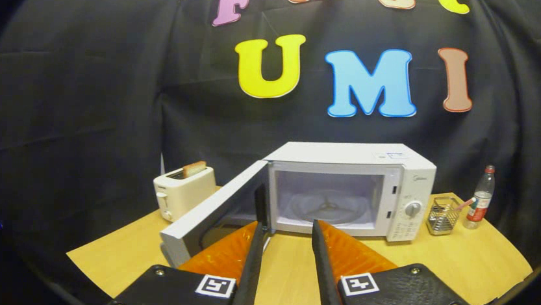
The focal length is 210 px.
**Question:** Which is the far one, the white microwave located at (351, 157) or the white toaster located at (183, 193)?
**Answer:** the white toaster

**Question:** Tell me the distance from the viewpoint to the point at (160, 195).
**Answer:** 56 cm

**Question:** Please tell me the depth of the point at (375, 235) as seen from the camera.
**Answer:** 45 cm

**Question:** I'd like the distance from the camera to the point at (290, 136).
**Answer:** 85 cm

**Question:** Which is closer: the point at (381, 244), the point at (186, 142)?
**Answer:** the point at (381, 244)

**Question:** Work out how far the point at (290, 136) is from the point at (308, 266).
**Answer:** 57 cm

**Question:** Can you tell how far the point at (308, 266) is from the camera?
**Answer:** 40 cm

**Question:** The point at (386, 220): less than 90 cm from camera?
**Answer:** yes

